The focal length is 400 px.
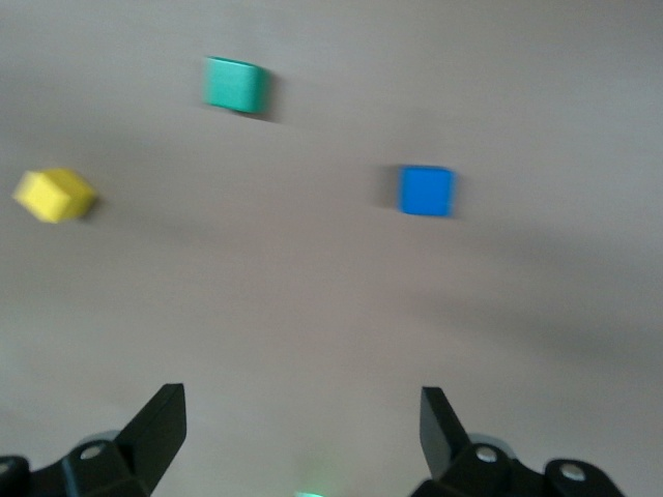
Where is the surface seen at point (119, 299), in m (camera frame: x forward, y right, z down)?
(0.592, -0.319, 0.074)

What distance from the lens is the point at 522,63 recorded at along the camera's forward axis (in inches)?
16.42

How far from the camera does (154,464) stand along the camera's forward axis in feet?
0.406

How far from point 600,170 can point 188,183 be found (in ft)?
1.601

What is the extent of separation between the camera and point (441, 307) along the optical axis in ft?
1.680

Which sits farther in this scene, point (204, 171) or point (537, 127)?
point (204, 171)

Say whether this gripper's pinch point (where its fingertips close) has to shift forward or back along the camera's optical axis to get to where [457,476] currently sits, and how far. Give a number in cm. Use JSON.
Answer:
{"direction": "back", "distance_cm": 6.8}

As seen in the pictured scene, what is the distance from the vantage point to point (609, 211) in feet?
1.462

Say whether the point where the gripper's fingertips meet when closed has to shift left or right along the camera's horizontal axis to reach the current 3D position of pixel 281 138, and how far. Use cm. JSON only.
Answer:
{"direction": "left", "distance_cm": 5.3}

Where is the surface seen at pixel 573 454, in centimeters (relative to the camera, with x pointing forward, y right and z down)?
(54.5, 32.9, 28.0)

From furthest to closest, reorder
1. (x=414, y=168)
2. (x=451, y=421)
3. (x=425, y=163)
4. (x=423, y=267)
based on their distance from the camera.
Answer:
(x=423, y=267) > (x=425, y=163) > (x=414, y=168) > (x=451, y=421)

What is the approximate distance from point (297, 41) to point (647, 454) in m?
0.683

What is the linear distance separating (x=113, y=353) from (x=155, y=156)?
32.6 centimetres

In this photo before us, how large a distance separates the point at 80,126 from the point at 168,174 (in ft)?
0.436

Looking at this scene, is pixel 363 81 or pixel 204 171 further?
pixel 204 171

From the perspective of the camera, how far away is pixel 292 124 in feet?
1.555

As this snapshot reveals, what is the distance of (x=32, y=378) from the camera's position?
0.672m

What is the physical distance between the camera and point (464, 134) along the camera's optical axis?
0.447 meters

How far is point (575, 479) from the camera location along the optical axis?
93mm

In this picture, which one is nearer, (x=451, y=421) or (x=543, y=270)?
(x=451, y=421)

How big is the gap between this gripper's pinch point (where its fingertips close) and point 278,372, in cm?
44.2

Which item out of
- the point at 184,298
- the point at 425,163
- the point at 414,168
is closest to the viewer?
the point at 414,168

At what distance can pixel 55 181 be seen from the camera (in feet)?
1.662

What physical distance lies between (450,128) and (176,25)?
1.107 ft

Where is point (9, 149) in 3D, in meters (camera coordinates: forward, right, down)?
(0.547, -0.447, -0.139)

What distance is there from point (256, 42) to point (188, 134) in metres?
0.138

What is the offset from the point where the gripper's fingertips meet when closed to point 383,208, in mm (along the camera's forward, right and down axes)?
(322, 71, -110)
